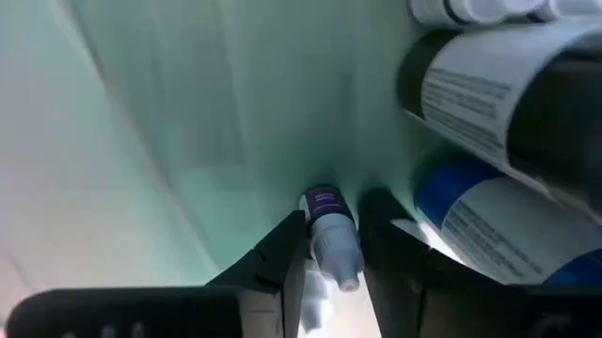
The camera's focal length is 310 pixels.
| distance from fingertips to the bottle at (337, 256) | 2.1 cm |
